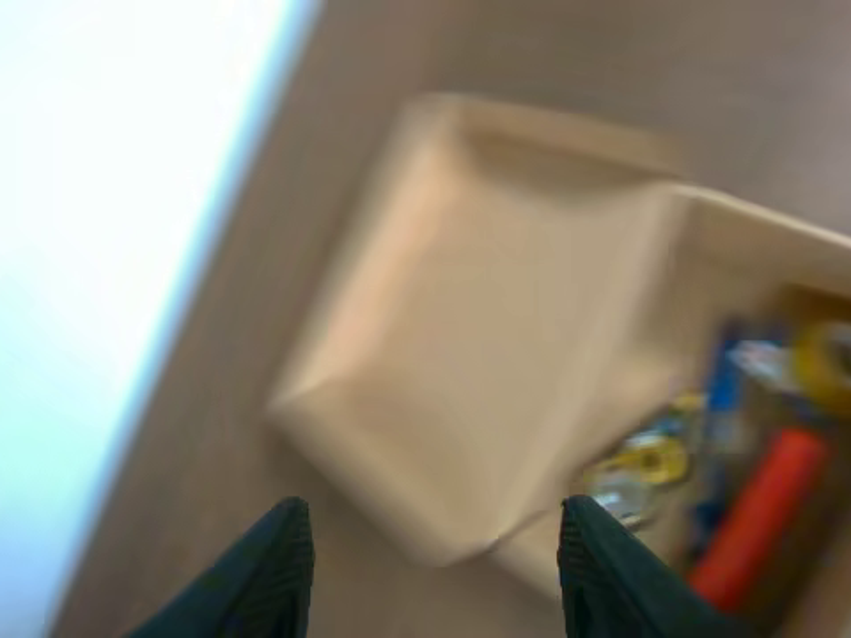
> how far ahead along the gripper direction is the tape roll at (850, 371)
17.7 centimetres.
> Is the tape roll at (850, 371) positioned to the left or right of the gripper in this frame?
Going by the photo, right.
